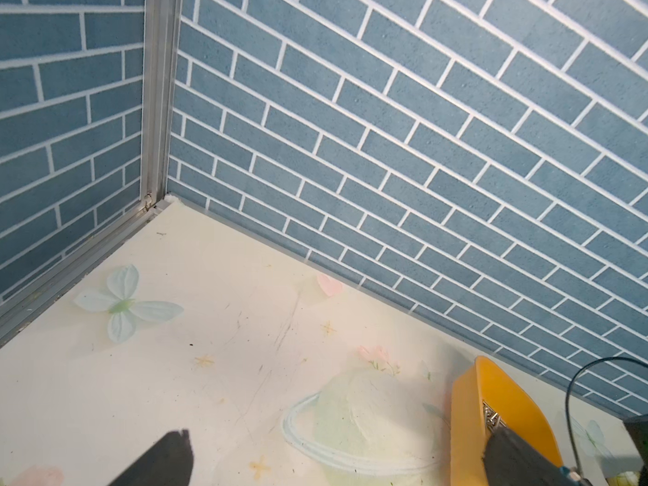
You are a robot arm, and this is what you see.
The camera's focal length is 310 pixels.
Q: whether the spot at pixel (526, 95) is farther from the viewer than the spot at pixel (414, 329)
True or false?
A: False.
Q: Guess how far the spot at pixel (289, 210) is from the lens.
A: 571 mm.
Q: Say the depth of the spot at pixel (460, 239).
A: 529 mm.
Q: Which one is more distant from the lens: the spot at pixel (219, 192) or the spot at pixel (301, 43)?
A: The spot at pixel (219, 192).
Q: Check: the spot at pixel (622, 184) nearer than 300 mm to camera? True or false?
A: False.
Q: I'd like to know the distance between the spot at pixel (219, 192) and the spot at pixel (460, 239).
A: 437 mm.
